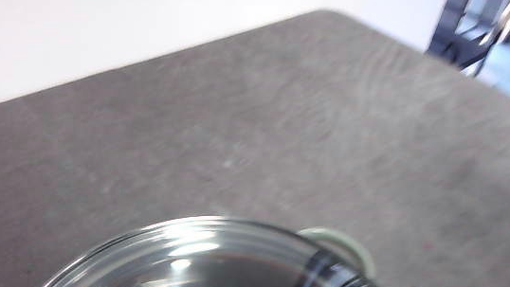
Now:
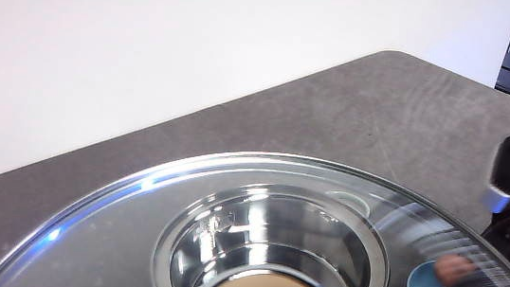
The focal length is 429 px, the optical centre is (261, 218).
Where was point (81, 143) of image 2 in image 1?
out of view
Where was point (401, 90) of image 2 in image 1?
[350, 61]
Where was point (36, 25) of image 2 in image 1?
out of view
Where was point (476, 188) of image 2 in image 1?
[461, 198]
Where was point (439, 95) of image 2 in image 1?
[394, 70]
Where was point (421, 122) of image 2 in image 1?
[380, 105]
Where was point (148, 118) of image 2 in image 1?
[6, 88]
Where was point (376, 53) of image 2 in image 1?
[313, 12]
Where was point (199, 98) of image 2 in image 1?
[85, 60]
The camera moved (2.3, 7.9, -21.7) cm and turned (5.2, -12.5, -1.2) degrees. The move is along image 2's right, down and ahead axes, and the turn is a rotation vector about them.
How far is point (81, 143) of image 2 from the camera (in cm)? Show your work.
Match in image 1: out of view, so can't triangulate
Depth by eye ≈ 84.1 cm
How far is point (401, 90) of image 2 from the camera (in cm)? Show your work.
Match in image 1: (350, 61)
Lens distortion: small
Corrected for the turn = (350, 61) rotated by (-5.2, 12.5, 1.2) degrees = (453, 97)
Disparity in x = 453 − 401 = 52 px
Pixels from centre = 453 − 261 = 192 px
Depth = (focal length × move right − pixels from centre × move ahead) / disparity = (429 × 2.3 − 192 × (-21.7)) / 52 = (986.7 − (-4166.4)) / 52 = 5153.1 / 52 = 99.1 cm
